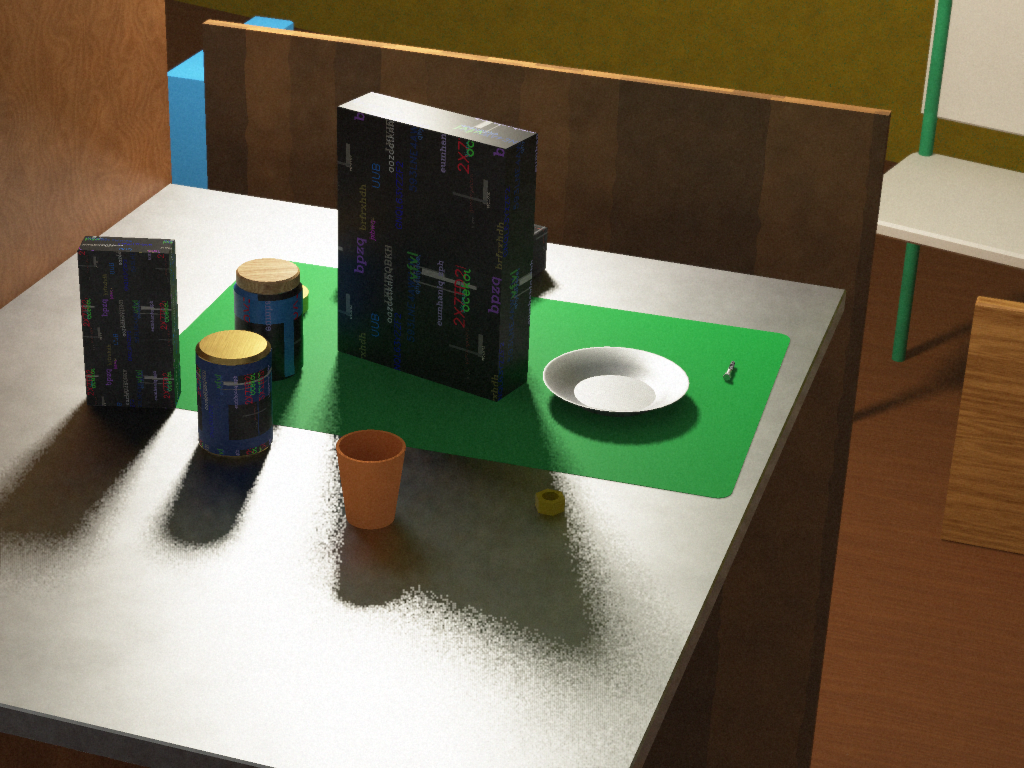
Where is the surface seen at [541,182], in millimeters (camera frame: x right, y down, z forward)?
(38, -263, 2693)

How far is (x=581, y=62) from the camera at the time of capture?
19.186ft

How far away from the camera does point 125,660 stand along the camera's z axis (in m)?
1.731

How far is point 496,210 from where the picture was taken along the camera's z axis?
208.6cm

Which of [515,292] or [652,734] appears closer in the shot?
[652,734]

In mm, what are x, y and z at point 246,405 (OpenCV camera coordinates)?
(-260, 21, 2023)

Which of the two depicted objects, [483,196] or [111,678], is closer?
[111,678]

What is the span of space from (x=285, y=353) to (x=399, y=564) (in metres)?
0.389

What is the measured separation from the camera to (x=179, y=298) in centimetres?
238.7

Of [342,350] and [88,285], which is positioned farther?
[342,350]

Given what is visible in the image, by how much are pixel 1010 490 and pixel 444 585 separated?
1996 millimetres

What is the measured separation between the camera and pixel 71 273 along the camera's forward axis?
244.0 cm

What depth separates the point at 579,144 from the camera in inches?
104.48

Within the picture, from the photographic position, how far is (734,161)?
8.523ft

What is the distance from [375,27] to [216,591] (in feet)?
14.849

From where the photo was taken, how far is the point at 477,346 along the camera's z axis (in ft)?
7.101

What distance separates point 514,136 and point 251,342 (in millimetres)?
337

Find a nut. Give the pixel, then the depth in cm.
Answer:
[550, 502], 196.7 cm

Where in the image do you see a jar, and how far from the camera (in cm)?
[272, 310], 216.0 cm
